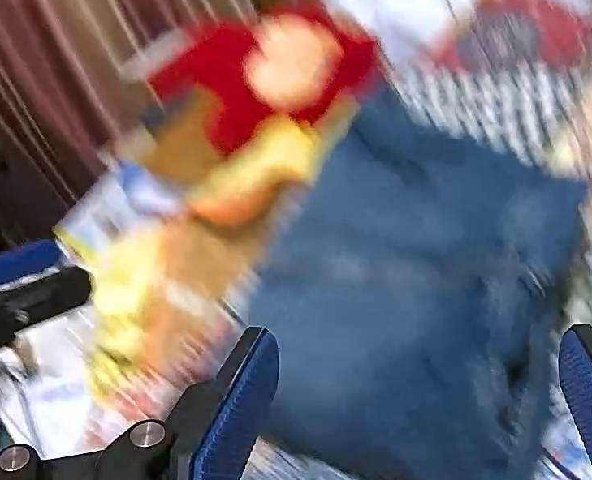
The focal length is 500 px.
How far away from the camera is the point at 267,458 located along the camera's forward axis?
1.085 feet

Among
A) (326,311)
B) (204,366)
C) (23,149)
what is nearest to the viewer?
(326,311)

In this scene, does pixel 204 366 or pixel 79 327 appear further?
pixel 79 327

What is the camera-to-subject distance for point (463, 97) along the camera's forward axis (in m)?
0.483

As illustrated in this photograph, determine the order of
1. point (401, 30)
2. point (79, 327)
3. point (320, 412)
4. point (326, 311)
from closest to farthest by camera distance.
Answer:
point (320, 412) < point (326, 311) < point (79, 327) < point (401, 30)

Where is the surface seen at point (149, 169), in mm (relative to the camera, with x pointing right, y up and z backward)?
(-256, 116, -833)

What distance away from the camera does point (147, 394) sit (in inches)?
18.96

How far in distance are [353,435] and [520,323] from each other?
0.367 ft

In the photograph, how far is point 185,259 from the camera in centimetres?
47.2

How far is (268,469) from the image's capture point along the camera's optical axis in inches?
12.77

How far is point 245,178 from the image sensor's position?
0.505m

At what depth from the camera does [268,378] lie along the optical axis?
0.364 feet

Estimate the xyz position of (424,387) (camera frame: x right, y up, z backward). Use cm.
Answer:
(6.5, -7.9, -25.1)

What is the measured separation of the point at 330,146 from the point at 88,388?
1.410ft

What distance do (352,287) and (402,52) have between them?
555mm

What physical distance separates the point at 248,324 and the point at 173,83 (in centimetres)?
90.4

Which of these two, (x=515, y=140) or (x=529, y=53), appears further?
(x=529, y=53)

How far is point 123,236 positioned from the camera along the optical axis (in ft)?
2.911

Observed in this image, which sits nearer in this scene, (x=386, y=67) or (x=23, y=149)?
(x=386, y=67)

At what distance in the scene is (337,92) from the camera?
0.673 m

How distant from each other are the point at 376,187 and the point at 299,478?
8.82 inches

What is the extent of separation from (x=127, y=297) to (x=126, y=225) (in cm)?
43.2

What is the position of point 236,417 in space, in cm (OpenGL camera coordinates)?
(-1.3, -3.4, -9.2)
